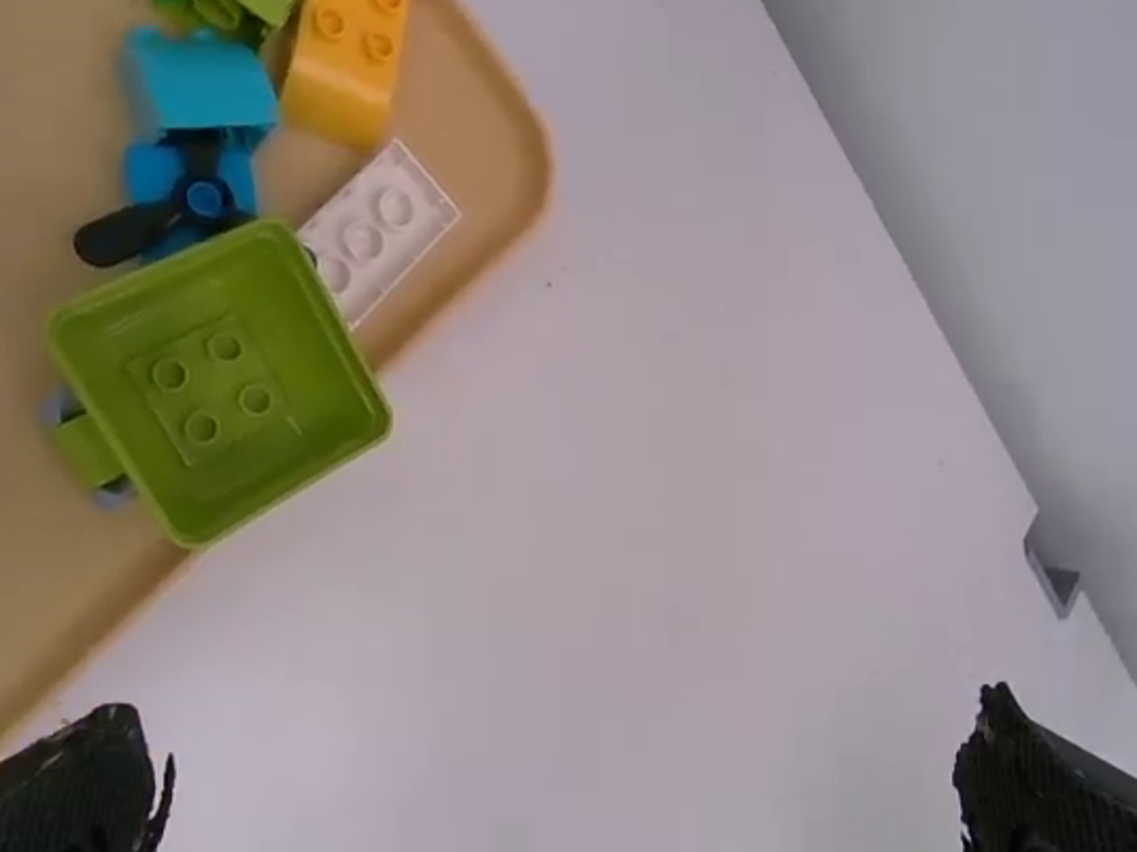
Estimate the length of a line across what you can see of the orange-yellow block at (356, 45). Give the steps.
Real span ≈ 3.2 cm
Edges: (296, 33), (402, 54)
Span in pixels = sqrt((402 - 296)^2 + (54 - 33)^2) = 108 px
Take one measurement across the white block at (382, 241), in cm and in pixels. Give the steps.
Real span ≈ 3.3 cm
Edges: (336, 195), (411, 270)
Span in pixels = sqrt((411 - 336)^2 + (270 - 195)^2) = 106 px
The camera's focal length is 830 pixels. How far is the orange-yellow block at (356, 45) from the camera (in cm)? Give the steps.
Depth = focal length * real span / span in pixels = 830 * 3.2 / 108 = 24.6 cm
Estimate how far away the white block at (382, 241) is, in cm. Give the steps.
Depth = focal length * real span / span in pixels = 830 * 3.3 / 106 = 25.8 cm
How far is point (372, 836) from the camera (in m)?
0.270
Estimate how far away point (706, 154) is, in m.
0.359
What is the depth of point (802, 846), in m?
0.376
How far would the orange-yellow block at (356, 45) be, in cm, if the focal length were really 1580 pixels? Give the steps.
Depth = focal length * real span / span in pixels = 1580 * 3.2 / 108 = 46.8 cm
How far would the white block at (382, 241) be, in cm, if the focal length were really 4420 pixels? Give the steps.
Depth = focal length * real span / span in pixels = 4420 * 3.3 / 106 = 137.6 cm
